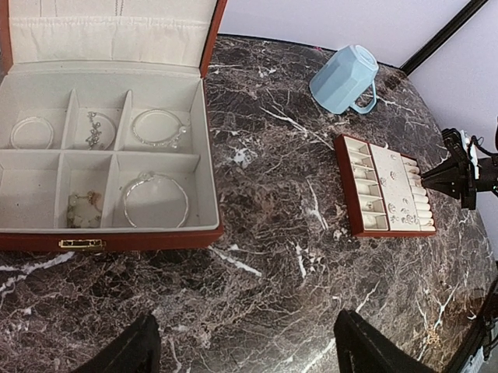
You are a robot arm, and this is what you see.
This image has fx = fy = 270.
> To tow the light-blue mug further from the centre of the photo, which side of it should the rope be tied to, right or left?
right
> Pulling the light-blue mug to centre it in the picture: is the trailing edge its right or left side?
right
